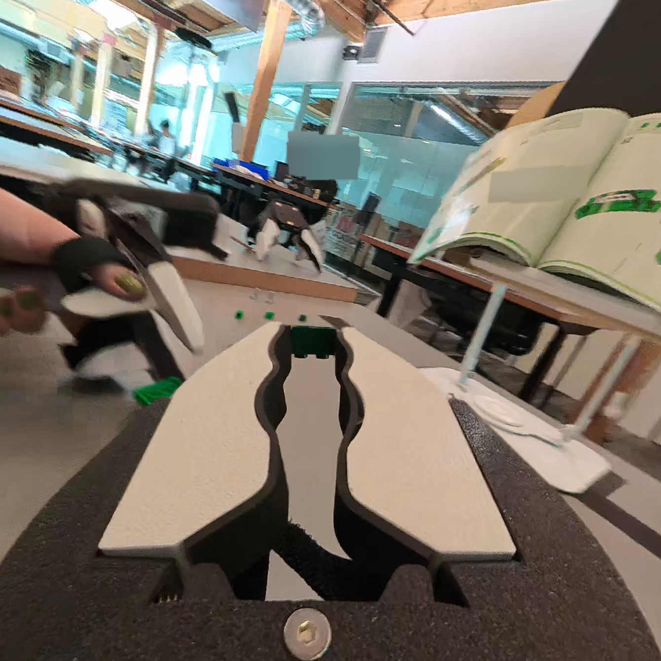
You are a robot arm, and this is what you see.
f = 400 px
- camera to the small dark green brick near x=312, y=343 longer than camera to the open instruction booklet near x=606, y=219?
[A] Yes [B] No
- [B]
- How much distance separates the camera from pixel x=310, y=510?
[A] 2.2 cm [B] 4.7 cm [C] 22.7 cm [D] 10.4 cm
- [C]
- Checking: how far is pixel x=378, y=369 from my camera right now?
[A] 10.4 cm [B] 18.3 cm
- [A]
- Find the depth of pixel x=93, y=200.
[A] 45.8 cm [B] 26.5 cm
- [B]
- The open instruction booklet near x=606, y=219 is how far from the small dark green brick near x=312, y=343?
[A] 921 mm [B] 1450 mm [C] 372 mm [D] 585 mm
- [C]
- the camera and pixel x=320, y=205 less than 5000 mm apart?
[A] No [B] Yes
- [B]
